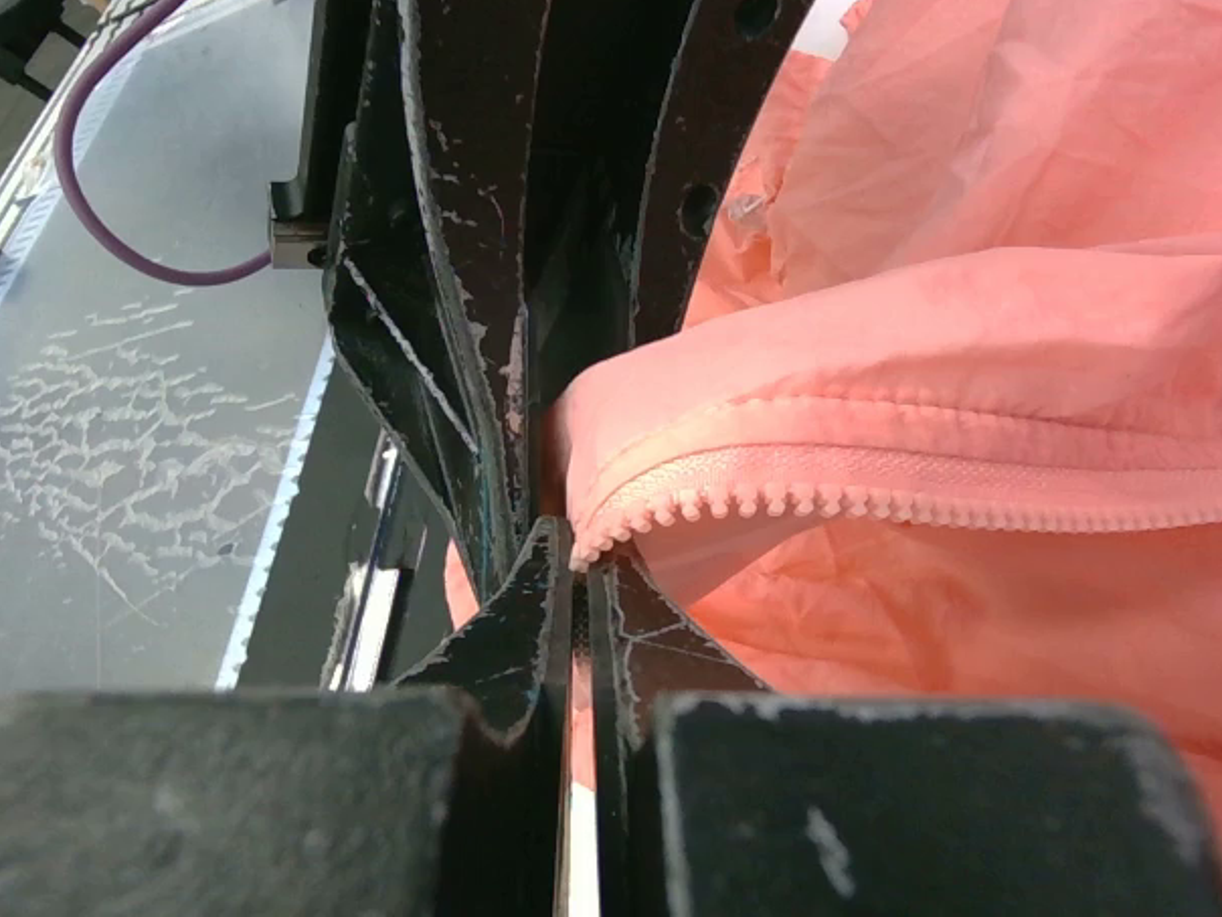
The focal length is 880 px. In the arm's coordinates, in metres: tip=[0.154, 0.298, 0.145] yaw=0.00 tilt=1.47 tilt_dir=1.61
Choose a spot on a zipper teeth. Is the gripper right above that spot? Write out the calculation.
Zipper teeth: at (630, 513)
Going straight down, the gripper lands at: (768, 726)
Gap right in the image ≈ 0.019 m, after correcting for the viewing angle (in raw pixels, the point is left of the landing spot)
Gap up in the image ≈ -0.014 m, after correcting for the viewing angle (in raw pixels, the point is above the landing spot)
Image right, in the arm's axes = (cos(yaw), sin(yaw)) = (cos(0.00), sin(0.00)) = (1.000, 0.000)
Image up, in the arm's axes = (-sin(yaw), cos(yaw)) = (0.000, 1.000)
Move = gap right · image right + gap up · image up = 0.019 · (1.000, 0.000) + (-0.014) · (0.000, 1.000) = (0.019, -0.014) m
Goal = tip + move = (0.154, 0.298) + (0.019, -0.014) = (0.173, 0.284) m
Distance to move = √(0.019² + (-0.014)²) = 0.024 m
Lined up (within 0.02 m)? 0.024 ≥ 0.02, so no
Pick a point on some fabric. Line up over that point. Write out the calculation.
Fabric: at (1053, 460)
Going straight down, the gripper lands at: (768, 726)
Gap right in the image ≈ 0.072 m
Gap up in the image ≈ -0.005 m, after correcting for the viewing angle (in raw pixels, the point is above the landing spot)
Image right, in the arm's axes = (cos(yaw), sin(yaw)) = (cos(0.00), sin(0.00)) = (1.000, 0.000)
Image up, in the arm's axes = (-sin(yaw), cos(yaw)) = (0.000, 1.000)
Move = gap right · image right + gap up · image up = 0.072 · (1.000, 0.000) + (-0.005) · (0.000, 1.000) = (0.072, -0.005) m
Goal = tip + move = (0.154, 0.298) + (0.072, -0.005) = (0.226, 0.293) m
Distance to move = √(0.072² + (-0.005)²) = 0.072 m
Lined up before moving (within 0.02 m)? 0.072 ≥ 0.02, so no
